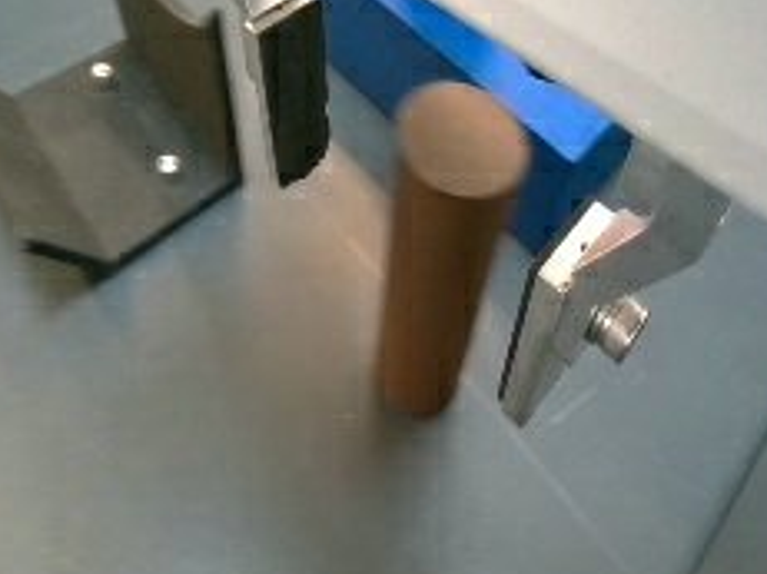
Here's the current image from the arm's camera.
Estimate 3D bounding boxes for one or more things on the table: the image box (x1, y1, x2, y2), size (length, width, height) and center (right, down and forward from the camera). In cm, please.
- brown wooden cylinder: [379, 83, 531, 415], [3.9, 3.8, 10.0], [2.0, 0.5, 20.0] cm

